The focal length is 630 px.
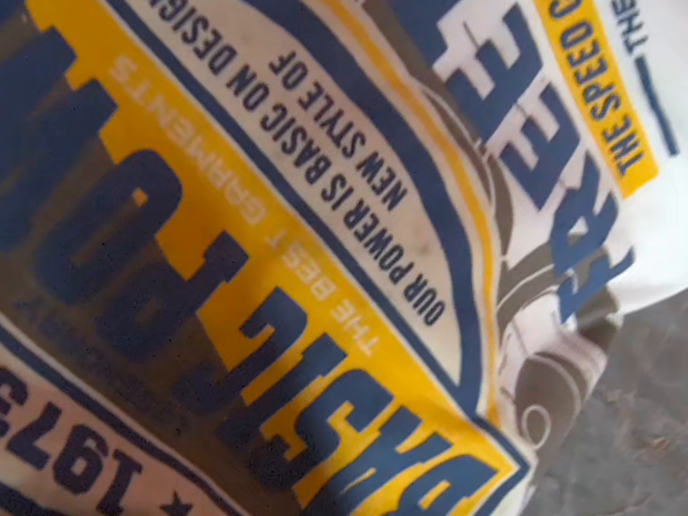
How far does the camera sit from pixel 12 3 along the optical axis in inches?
4.18

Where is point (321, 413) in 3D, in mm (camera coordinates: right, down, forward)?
(-5, 32, 137)

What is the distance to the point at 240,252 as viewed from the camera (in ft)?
0.408

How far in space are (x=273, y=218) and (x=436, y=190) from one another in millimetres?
36

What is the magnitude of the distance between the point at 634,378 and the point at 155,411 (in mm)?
170

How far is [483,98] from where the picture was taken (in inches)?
5.78

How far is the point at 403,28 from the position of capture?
0.138 metres

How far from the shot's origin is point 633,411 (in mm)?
223

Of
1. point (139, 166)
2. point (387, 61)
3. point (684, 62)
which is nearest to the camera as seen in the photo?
point (139, 166)

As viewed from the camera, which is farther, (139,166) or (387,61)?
(387,61)

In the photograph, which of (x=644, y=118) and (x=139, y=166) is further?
(x=644, y=118)

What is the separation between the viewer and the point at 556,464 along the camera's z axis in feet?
0.675

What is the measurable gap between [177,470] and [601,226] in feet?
0.387

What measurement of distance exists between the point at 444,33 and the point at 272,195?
0.169 ft

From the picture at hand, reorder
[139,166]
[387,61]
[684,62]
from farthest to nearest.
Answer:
1. [684,62]
2. [387,61]
3. [139,166]

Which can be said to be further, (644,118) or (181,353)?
(644,118)

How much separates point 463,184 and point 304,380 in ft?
0.172

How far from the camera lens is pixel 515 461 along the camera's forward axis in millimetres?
155

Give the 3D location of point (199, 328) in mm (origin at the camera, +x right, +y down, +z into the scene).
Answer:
(-29, 14, 124)

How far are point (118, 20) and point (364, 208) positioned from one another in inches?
2.22

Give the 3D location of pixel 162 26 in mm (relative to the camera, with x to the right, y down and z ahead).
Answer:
(-34, -39, 117)

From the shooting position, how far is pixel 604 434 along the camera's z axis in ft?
0.710

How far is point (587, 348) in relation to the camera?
7.09 inches
